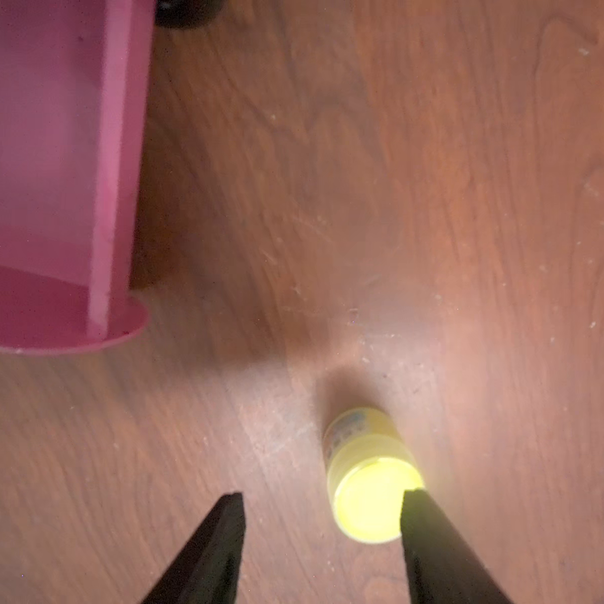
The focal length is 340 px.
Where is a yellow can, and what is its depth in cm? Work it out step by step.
Position in the image: (371, 470)
Endpoints: (327, 486), (414, 464)
Span in pixels = sqrt((414 - 327)^2 + (486 - 464)^2) = 90 px
Physical span ≈ 3.2 cm
Distance = focal length * physical span / span in pixels = 340 * 3.2 / 90 = 12.1 cm
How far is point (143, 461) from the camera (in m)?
0.15
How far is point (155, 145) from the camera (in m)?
0.12
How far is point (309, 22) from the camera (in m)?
0.12
